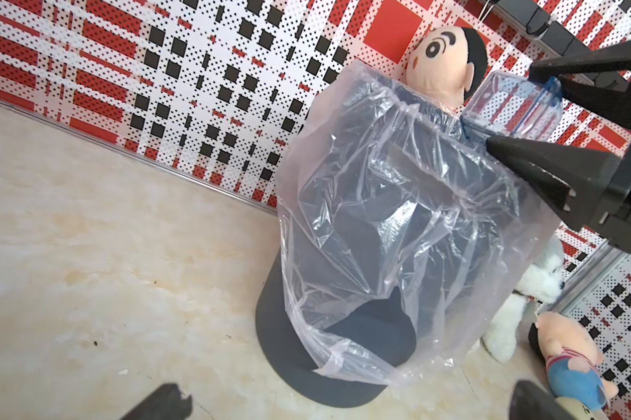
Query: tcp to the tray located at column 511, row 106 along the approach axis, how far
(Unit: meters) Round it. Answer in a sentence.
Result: Projected onto the approach axis, the distance from the fingertips to the tray located at column 511, row 106 comes to 0.18 m.
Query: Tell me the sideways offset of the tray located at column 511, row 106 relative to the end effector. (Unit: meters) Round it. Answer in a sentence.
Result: The lateral move that lines the hand up with the tray located at column 511, row 106 is 0.12 m to the right.
